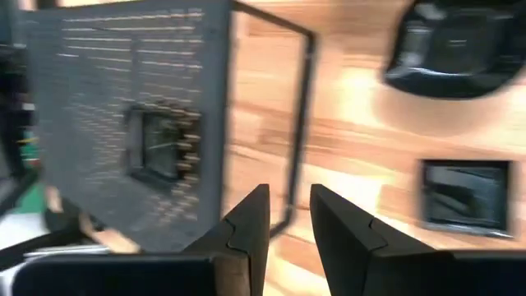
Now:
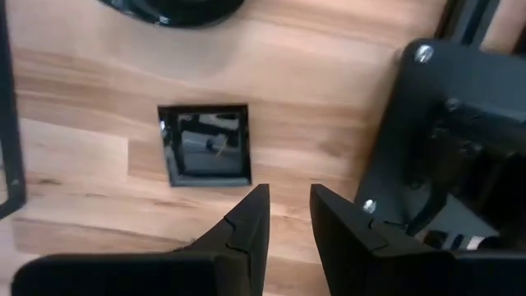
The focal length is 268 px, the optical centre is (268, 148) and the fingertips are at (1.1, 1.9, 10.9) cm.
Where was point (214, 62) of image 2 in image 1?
[479, 124]
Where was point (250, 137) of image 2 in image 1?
[509, 191]
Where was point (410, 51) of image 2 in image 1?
out of view
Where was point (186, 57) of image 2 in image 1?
[450, 120]
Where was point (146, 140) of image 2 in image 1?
[400, 186]
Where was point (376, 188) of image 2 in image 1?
out of view
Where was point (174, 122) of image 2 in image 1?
[429, 173]
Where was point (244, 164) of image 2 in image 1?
[499, 216]
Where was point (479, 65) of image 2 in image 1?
out of view
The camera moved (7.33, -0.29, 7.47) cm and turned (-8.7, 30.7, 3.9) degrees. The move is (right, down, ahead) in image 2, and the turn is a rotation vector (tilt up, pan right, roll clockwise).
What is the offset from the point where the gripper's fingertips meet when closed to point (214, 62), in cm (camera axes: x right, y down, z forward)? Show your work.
Same point in image 1: (479, 124)
Lens distortion: small
With the camera's turn undone = (479, 124) rotated by (8.7, -30.7, -3.9) degrees = (303, 83)
Disparity in x = 303 - 214 = 89 px
Pixels from centre = 303 - 268 = 35 px
Depth = (focal length · move right - pixels from centre · move ahead) / disparity = (268 · 7.33 - 35 · 7.47) / 89 = (1964.44 - 261.45) / 89 = 1702.99 / 89 = 19.1 cm
Right of the camera = (x - centre x) · depth / focal length = (214 - 268) · 19.1 / 268 = -3.8 cm
Down from the camera = (y - centre y) · depth / focal length = (62 - 148) · 19.1 / 268 = -6.1 cm
Offset = (right, down, depth) - fingertips = (-3.8, -6.1, 19.1) - (1.1, 1.9, 10.9) = (-4.9, -8.0, 8.2) cm
Between the fingers? no
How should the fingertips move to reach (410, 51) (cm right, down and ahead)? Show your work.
Same point in image 1: out of view, so can't triangulate
Estimated depth ≈ 16.3 cm
Right of the camera = (x - centre x) · depth / focal length = (410 - 268) · 16.3 / 268 = 8.6 cm
Down from the camera = (y - centre y) · depth / focal length = (51 - 148) · 16.3 / 268 = -5.9 cm
Offset = (right, down, depth) - fingertips = (8.6, -5.9, 16.3) - (1.1, 1.9, 10.9) = (7.5, -7.8, 5.4) cm
Between the fingers? no
